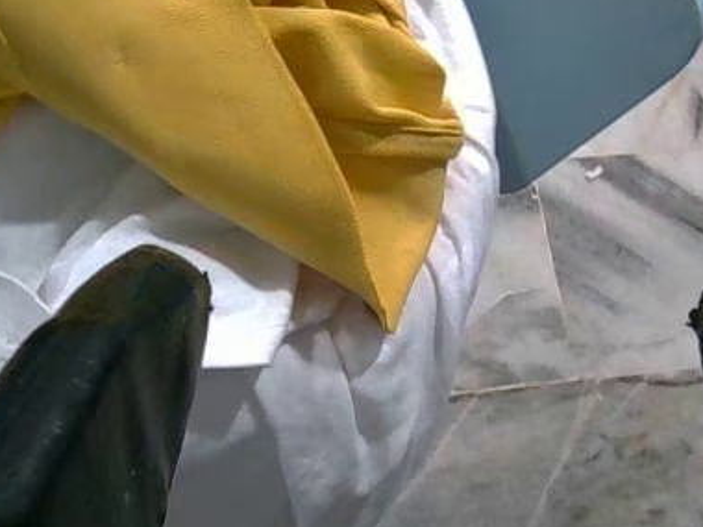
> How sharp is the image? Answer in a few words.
Slightly soft, but mostly clear
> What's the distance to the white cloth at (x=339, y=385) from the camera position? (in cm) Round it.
26 centimeters.
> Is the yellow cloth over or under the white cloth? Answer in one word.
over
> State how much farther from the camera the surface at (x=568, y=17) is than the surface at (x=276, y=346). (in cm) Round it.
11 centimeters.
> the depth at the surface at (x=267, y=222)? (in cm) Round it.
22 centimeters.
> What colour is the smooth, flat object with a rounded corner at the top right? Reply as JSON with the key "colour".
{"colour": "blue-grey"}
